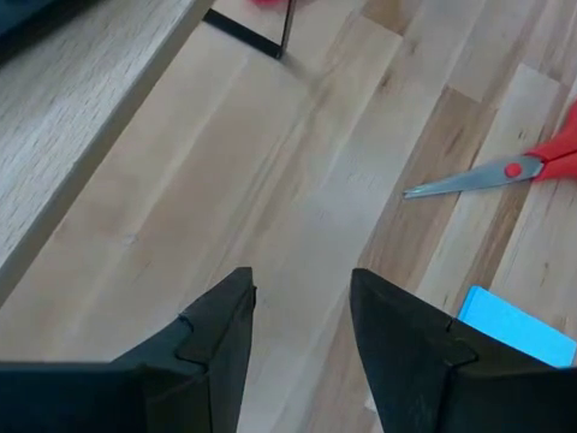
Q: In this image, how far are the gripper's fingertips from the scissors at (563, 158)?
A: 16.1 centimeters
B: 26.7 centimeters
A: B
